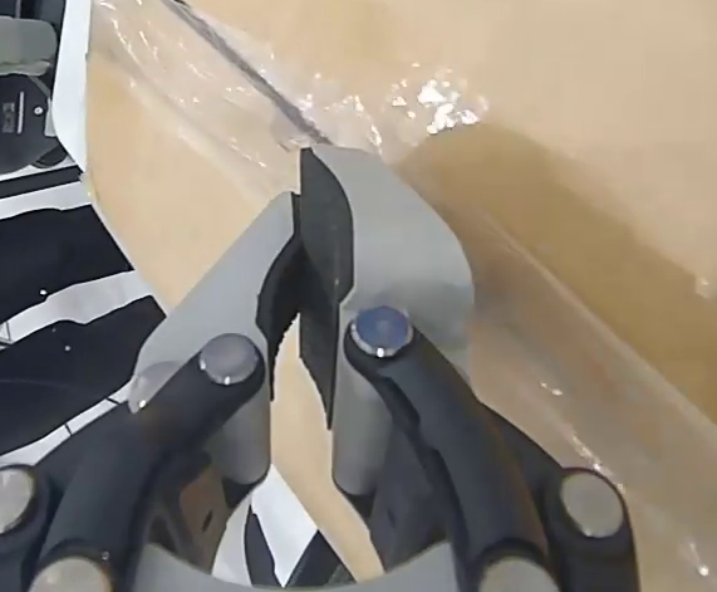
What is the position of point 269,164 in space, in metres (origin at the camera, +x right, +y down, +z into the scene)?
(-0.025, -0.033, 0.163)

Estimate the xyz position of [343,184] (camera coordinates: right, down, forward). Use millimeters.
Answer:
(-3, -17, 99)

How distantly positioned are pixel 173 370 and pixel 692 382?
0.09 meters

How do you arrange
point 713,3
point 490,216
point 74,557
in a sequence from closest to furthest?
point 74,557
point 713,3
point 490,216

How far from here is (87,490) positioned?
6.9cm

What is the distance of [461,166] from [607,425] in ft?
0.18

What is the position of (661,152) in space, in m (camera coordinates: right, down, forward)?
(0.049, -0.022, 0.098)

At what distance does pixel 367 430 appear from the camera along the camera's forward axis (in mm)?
87

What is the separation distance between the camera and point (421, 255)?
0.307 feet

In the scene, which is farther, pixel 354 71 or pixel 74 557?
pixel 354 71

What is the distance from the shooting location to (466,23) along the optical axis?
0.11 m

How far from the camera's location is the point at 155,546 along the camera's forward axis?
0.07 m

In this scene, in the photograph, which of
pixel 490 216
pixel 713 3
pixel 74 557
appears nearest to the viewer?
pixel 74 557

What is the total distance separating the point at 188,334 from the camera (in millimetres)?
93

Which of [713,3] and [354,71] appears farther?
[354,71]

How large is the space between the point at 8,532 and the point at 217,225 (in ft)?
0.44

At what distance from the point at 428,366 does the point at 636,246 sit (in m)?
0.05

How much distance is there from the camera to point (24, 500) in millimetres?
71

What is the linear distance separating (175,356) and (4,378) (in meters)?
0.88

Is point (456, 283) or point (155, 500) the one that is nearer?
point (155, 500)

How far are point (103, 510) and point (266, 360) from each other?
31mm

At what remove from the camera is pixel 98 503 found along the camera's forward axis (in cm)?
6.8

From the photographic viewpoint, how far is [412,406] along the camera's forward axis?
7.8cm
